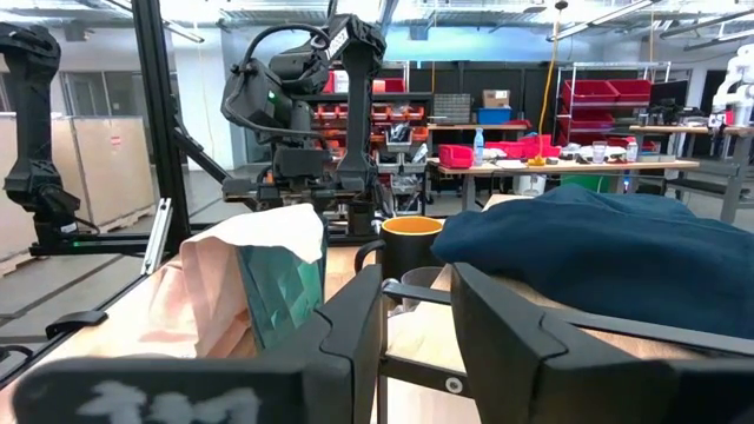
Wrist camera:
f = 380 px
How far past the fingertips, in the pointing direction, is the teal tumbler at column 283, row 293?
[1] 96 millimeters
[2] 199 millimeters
[2] 199 millimeters
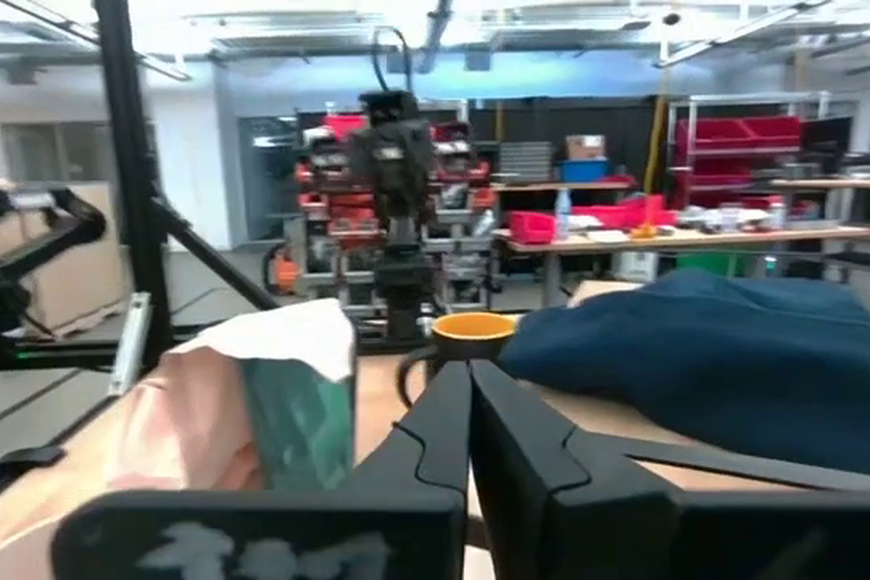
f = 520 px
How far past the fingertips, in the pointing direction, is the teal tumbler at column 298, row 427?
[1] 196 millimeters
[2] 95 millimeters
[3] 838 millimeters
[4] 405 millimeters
[1] 196 millimeters
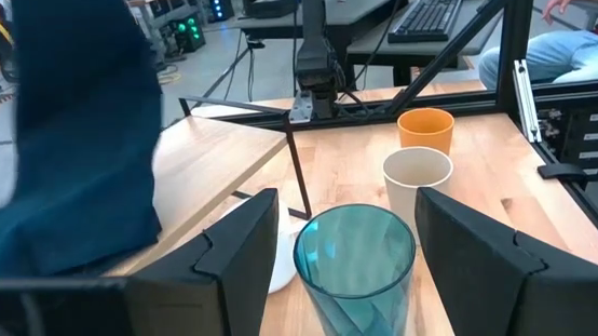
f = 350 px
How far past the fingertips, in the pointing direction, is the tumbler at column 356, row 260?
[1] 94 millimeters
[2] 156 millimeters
[2] 156 millimeters
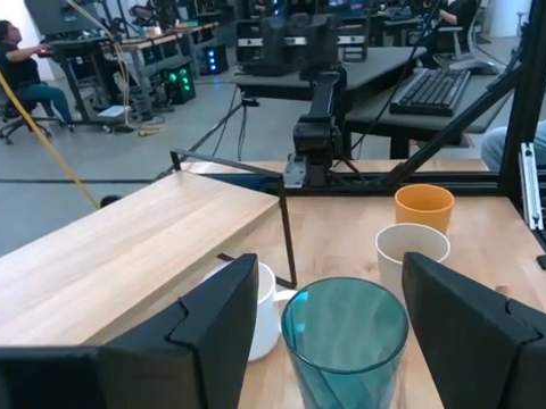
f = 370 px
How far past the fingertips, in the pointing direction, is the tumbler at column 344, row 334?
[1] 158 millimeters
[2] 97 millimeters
[1] 158 millimeters
